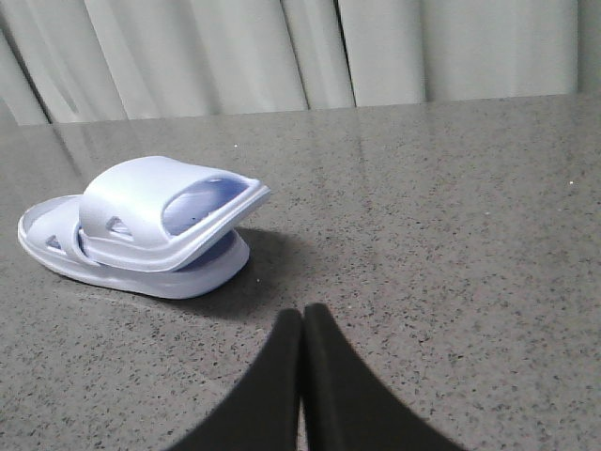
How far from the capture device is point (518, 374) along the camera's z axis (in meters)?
0.234

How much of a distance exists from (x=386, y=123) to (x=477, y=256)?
0.920 ft

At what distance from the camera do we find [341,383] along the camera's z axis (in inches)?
3.07

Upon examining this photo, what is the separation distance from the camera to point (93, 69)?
813mm

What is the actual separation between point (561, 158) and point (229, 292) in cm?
30.5

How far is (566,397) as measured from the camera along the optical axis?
8.57 inches

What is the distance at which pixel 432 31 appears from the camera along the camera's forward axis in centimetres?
55.7

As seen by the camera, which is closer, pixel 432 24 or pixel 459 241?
pixel 459 241

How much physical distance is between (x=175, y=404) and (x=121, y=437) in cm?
3.1

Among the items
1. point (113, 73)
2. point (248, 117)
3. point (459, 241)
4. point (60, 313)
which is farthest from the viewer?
point (113, 73)

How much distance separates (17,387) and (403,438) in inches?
12.83

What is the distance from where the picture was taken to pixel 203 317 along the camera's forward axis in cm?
32.4

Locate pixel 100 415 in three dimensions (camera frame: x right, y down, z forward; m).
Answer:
(-0.118, 0.116, 0.269)

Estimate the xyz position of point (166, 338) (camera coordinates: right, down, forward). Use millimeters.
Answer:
(-93, 83, 314)

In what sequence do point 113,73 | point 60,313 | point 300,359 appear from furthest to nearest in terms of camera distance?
point 113,73 → point 60,313 → point 300,359

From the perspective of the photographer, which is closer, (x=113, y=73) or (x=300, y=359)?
(x=300, y=359)

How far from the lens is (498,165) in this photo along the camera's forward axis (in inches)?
16.36

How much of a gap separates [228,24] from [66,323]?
478mm

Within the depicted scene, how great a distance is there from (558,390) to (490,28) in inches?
16.94

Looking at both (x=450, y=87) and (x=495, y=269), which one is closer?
(x=495, y=269)

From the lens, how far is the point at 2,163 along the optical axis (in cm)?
76.9

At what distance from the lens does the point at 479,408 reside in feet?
0.731

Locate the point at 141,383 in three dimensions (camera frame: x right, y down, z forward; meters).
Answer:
(-0.100, 0.103, 0.284)
